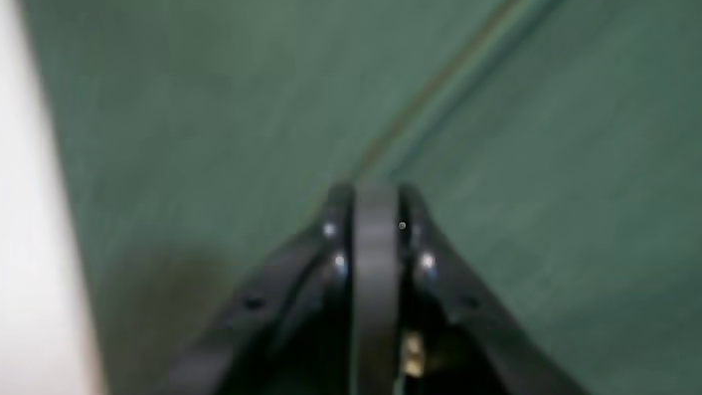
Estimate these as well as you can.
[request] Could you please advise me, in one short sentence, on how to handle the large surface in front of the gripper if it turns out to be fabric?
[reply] Pinch a raised fold or edge gently and lift slowly so it doesn't snag or tear.
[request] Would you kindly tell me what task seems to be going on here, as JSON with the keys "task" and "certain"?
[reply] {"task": "possibly approaching or handling a green, cloth-like surface with a gripper", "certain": false}
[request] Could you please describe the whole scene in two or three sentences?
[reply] The photo is blurry and mostly filled by a dark green surface that looks like cloth, with a diagonal line resembling a seam or fold running towards the upper right. A dark gripper with a grey central bar reaches in from the bottom, with a small tan or gold-coloured spot near it. A bright white area runs along the left edge.
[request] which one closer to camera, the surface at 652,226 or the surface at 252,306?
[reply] surface at 252,306
